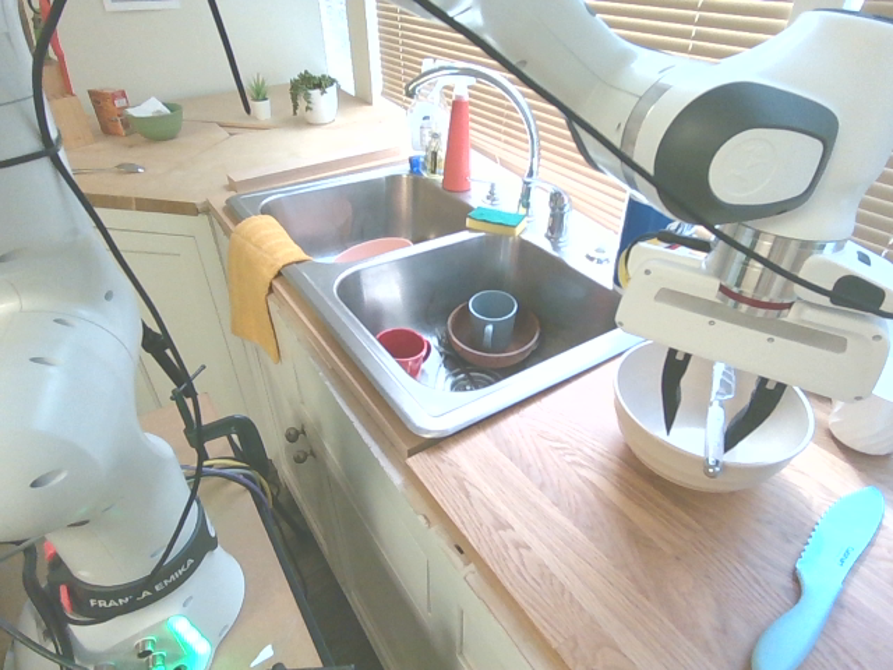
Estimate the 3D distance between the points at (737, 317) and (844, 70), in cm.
18.5
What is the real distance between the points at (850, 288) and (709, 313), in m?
0.096
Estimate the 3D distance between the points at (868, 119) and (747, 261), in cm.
10.7
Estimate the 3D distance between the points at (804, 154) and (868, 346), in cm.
16.8
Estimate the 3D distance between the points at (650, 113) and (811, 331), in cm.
21.5
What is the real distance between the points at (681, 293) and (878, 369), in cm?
14.3
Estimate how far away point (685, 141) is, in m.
0.314
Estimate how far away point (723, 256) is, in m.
0.407
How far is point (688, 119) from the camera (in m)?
0.311
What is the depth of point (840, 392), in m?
0.419
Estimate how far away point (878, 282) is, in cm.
36.5
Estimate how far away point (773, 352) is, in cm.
43.1
